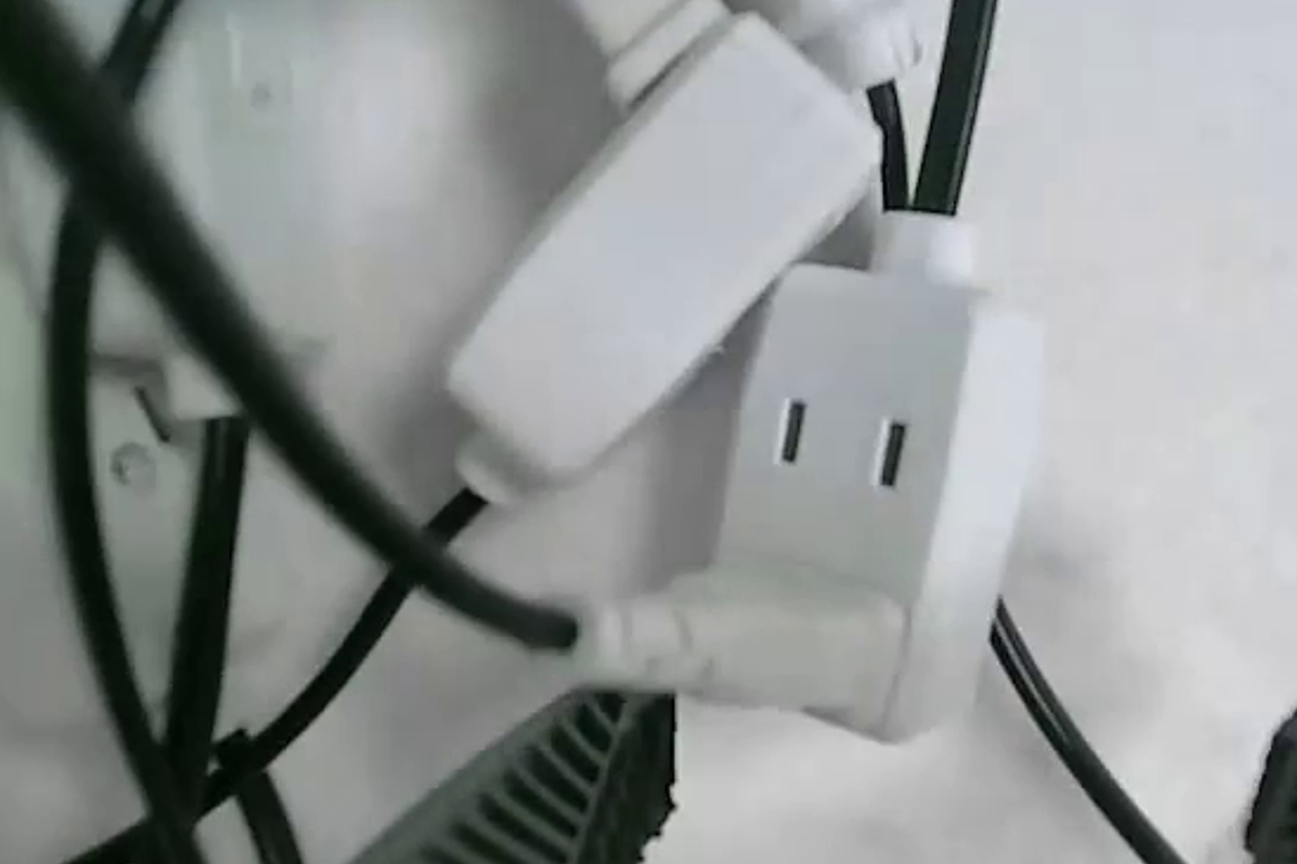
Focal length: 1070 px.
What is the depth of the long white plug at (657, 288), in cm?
11.1
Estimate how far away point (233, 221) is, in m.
0.139
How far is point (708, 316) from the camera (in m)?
0.116
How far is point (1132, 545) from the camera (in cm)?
14.3
